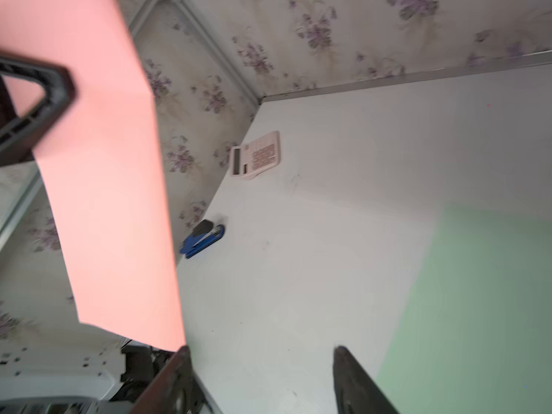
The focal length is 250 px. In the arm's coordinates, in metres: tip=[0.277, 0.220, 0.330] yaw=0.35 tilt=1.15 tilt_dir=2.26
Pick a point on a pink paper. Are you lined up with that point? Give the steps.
Pink paper: pixel (98, 155)
Where the gripper would land if lowered vertically: (416, 383)
Gap right in the picture: about -0.086 m
Gap up in the picture: about 0.107 m
Picture right, in the arm's axes = (cos(yaw), sin(yaw)) = (cos(0.35), sin(0.35)) = (0.939, 0.343)
Picture up, in the arm's axes = (-sin(yaw), cos(yaw)) = (-0.343, 0.939)
Move = gap right * picture right + gap up * picture up = -0.086 * (0.939, 0.343) + 0.107 * (-0.343, 0.939) = (-0.117, 0.071) m
Target = tip + move = (0.277, 0.220) + (-0.117, 0.071) = (0.160, 0.291) m
Length of the move = sqrt((-0.117)^2 + 0.071^2) = 0.137 m
Lined up (within 0.02 m)? 0.137 >= 0.02, so no
